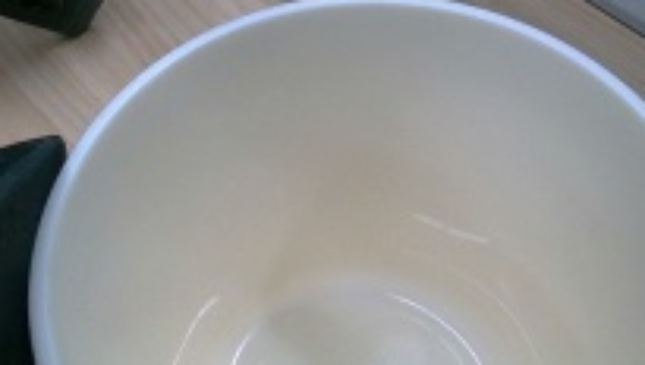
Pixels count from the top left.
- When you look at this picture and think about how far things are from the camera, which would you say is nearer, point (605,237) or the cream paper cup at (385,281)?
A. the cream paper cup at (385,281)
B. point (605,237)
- B
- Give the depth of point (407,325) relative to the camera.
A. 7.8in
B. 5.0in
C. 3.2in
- B
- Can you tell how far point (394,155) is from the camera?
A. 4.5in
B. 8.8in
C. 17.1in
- A
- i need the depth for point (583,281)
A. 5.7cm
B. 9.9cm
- B
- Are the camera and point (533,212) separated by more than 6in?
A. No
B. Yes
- A
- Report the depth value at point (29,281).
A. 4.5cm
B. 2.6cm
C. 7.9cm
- C
